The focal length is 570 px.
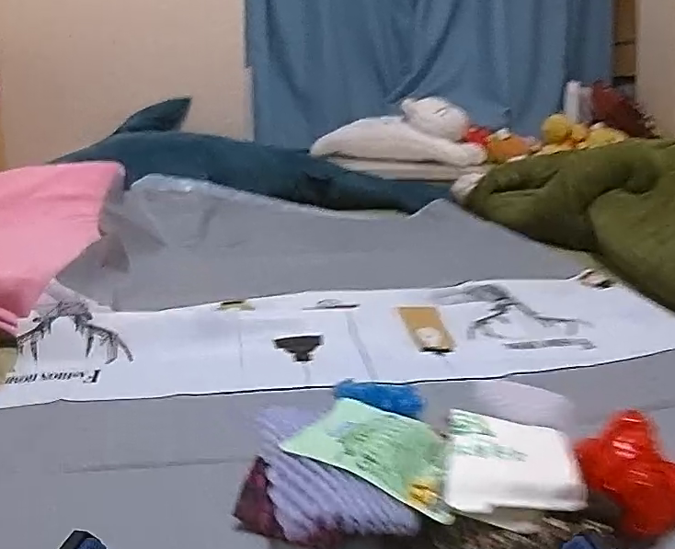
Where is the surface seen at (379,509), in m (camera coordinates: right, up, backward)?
(0.025, -0.138, -0.313)

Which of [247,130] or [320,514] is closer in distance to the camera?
[320,514]

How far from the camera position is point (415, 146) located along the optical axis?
165.1cm

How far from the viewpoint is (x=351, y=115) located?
7.048ft

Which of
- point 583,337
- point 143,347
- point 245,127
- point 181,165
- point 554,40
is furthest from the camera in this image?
point 554,40

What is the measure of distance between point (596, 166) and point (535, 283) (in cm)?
38.2

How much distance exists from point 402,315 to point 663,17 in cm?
175.3

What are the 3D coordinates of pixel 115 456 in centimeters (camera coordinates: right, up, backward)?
(-18.6, -14.6, -42.8)

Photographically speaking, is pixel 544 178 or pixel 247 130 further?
pixel 247 130

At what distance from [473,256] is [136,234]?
653 mm

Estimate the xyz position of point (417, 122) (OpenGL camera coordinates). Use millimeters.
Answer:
(237, 465, -1668)

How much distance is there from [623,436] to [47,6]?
1560 mm

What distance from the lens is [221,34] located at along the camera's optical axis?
137.4 centimetres

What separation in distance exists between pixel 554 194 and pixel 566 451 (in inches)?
36.23

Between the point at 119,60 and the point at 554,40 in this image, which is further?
the point at 554,40

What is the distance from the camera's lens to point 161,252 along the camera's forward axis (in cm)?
109.7

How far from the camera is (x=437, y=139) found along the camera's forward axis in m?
1.657

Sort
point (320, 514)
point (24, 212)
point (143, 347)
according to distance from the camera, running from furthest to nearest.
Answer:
1. point (24, 212)
2. point (143, 347)
3. point (320, 514)

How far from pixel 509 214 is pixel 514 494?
40.20 inches

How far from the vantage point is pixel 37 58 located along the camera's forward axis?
1.274 metres

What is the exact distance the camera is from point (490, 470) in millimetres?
338

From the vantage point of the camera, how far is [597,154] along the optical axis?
1096 mm

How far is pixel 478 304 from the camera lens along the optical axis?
0.792 meters
